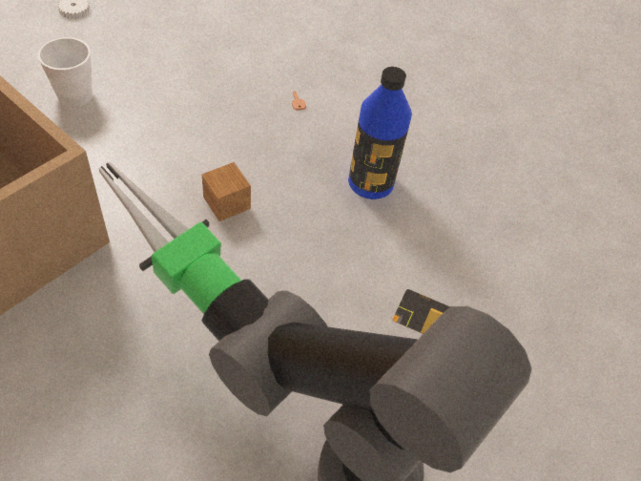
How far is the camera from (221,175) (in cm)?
93.2

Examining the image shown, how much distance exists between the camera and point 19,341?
816 mm

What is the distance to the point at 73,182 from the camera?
791 millimetres

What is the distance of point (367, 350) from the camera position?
0.559m

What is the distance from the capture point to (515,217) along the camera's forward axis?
0.996 m

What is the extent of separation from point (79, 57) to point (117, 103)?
84mm

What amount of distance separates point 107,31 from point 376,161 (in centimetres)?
54.6

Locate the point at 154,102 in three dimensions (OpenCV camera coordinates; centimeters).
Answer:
(-25.6, -21.2, 107.3)

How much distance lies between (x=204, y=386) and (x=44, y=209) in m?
0.269

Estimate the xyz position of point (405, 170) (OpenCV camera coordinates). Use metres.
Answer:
(0.127, -0.104, 1.033)

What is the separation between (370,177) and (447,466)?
1.707 feet

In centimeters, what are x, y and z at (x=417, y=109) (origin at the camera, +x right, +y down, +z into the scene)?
(15.5, -21.0, 111.5)

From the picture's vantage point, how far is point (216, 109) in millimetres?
1076

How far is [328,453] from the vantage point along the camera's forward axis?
2.398 feet

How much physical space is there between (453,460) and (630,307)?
1.760 feet

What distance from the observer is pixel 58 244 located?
836 mm

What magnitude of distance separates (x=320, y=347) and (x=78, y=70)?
24.56 inches

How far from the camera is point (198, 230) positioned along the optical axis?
2.356 ft
